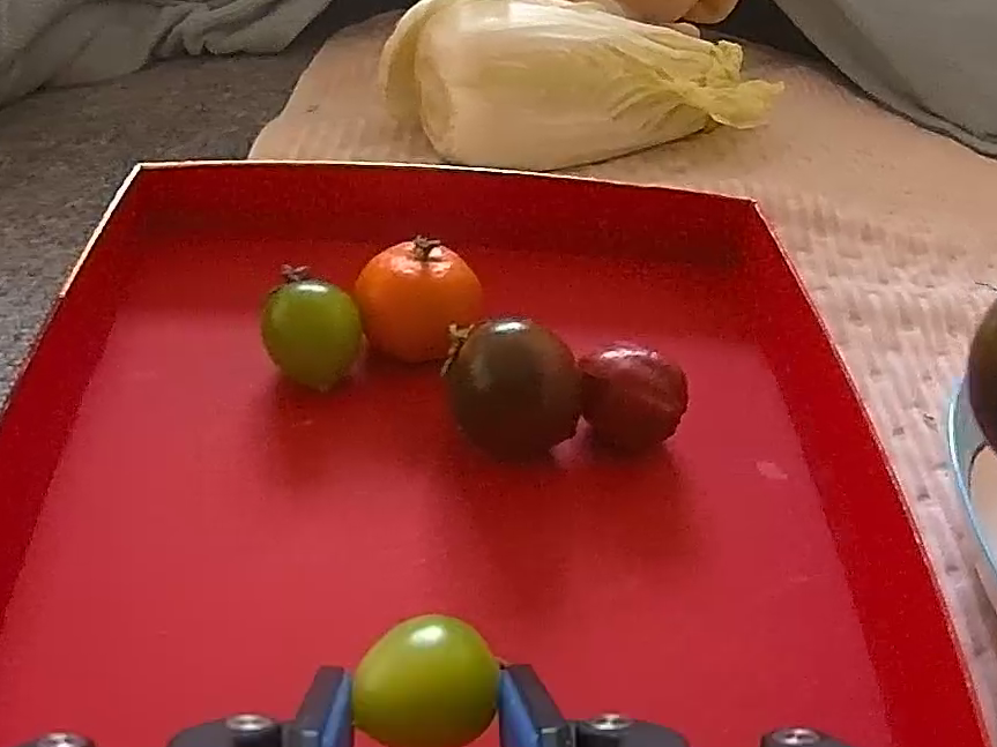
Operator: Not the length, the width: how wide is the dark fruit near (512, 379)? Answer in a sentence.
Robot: I'd estimate 3.7 centimeters.
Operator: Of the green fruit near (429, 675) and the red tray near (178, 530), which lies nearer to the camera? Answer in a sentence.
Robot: It's the green fruit.
